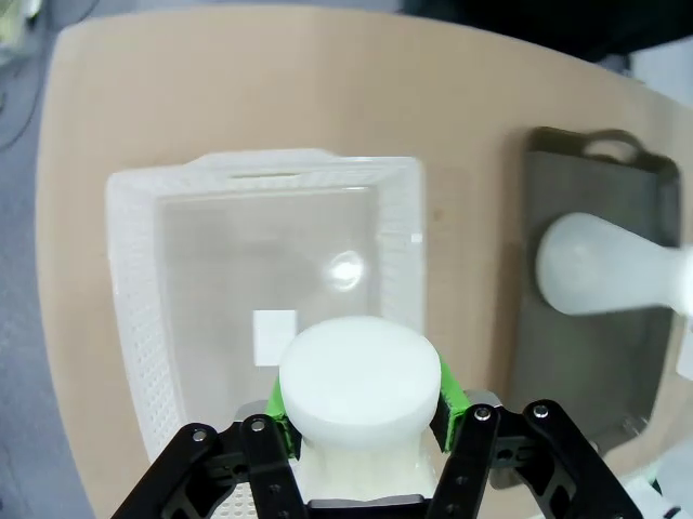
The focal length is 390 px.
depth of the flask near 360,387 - 0.113 m
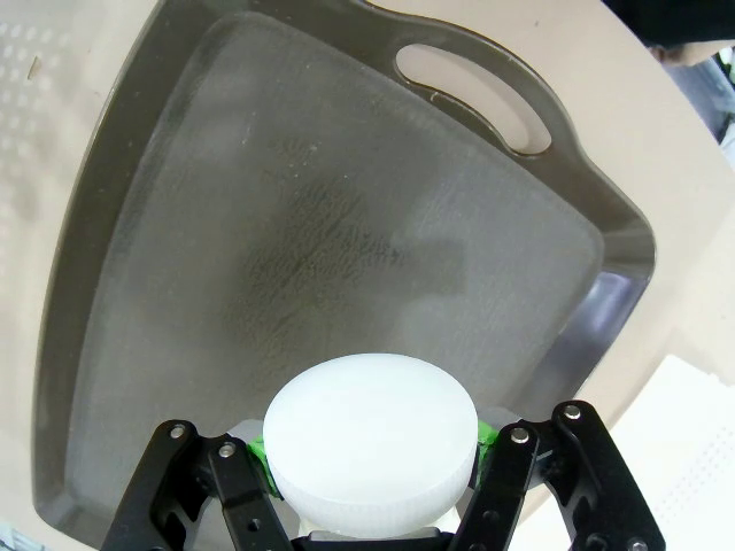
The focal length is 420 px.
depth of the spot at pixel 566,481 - 0.094 m
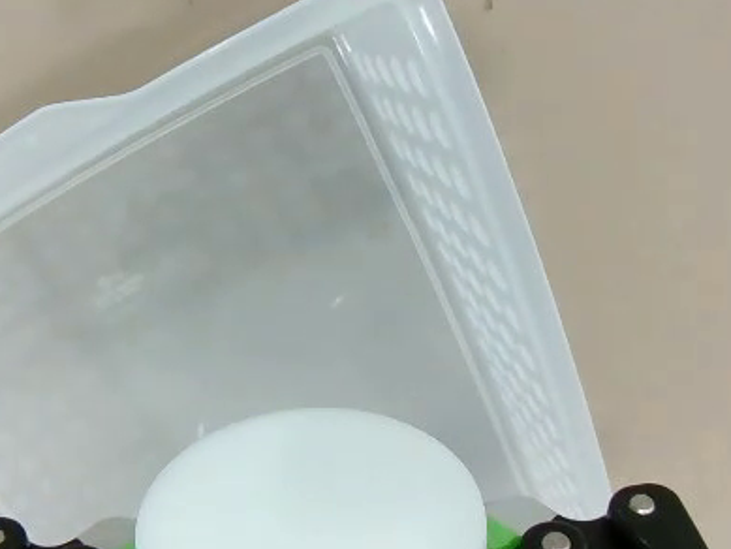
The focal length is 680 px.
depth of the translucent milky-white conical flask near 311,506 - 0.105 m
